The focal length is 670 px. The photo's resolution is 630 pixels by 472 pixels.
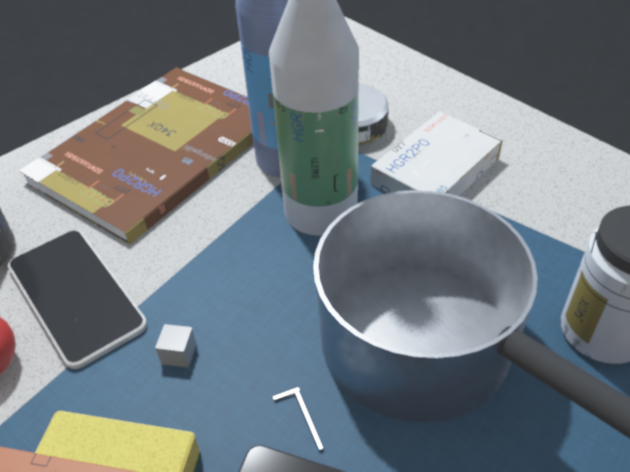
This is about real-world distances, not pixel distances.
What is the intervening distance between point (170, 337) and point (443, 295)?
0.801 feet

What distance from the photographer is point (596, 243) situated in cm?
51.1

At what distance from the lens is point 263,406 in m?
0.546

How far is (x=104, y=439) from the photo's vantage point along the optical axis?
49.5 cm

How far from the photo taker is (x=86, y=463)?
0.303m

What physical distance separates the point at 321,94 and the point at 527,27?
1.841 metres

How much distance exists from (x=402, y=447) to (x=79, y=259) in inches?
13.96

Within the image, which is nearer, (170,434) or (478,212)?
(170,434)

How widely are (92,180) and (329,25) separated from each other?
1.088 feet

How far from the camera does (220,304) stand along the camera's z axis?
620 millimetres

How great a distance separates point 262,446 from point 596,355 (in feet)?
0.924

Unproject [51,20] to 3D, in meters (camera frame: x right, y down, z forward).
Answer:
(-0.897, -0.736, 2.309)

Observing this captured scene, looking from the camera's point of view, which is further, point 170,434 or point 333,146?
point 333,146

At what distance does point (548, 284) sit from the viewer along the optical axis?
622 millimetres

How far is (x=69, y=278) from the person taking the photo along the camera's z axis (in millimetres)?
638

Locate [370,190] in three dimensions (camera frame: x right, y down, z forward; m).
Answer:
(0.060, -0.049, 0.720)

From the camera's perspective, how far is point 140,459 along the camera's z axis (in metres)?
0.482

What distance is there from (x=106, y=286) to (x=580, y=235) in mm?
460

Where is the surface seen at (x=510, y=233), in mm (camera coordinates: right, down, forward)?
(158, -2, 543)

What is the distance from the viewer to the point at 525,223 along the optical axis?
679mm
